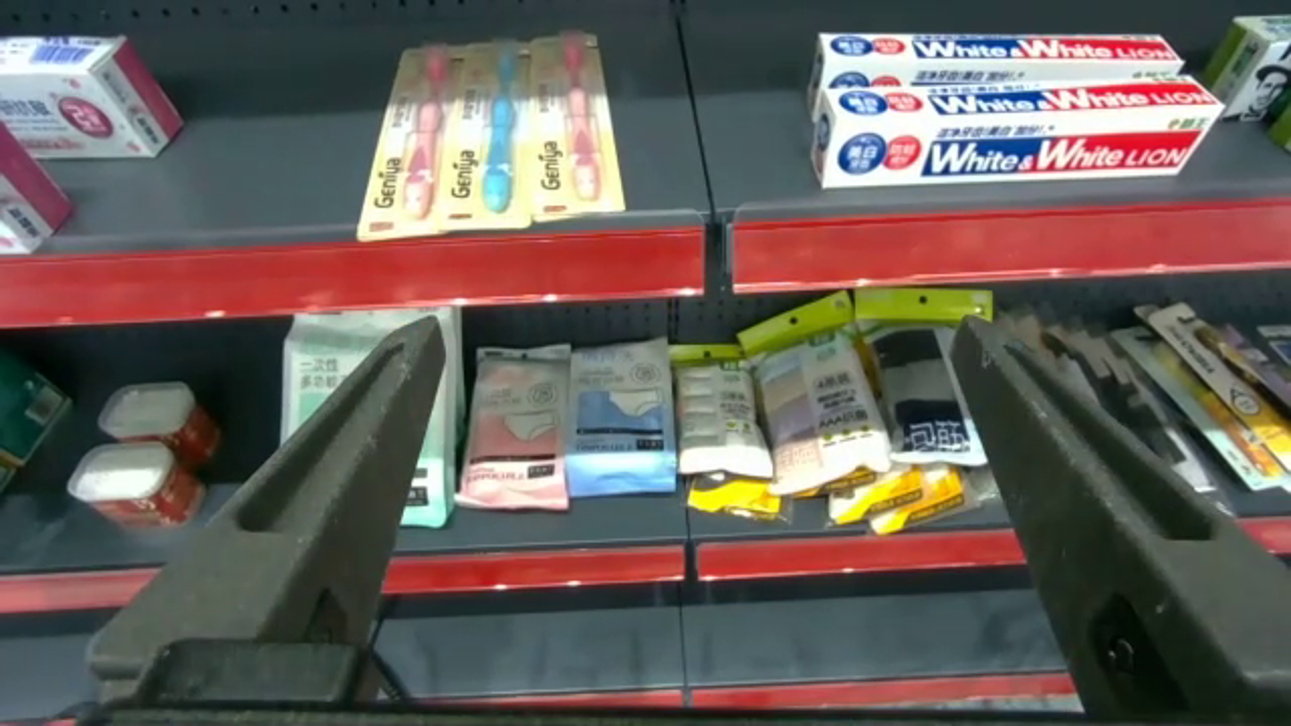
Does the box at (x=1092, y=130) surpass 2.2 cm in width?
yep

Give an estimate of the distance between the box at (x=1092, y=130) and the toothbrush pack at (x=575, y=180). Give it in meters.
0.286 m

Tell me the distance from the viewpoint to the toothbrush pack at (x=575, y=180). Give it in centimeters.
38.2 cm

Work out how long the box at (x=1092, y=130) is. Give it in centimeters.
21.6 cm

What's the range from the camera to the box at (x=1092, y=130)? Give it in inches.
14.3 in

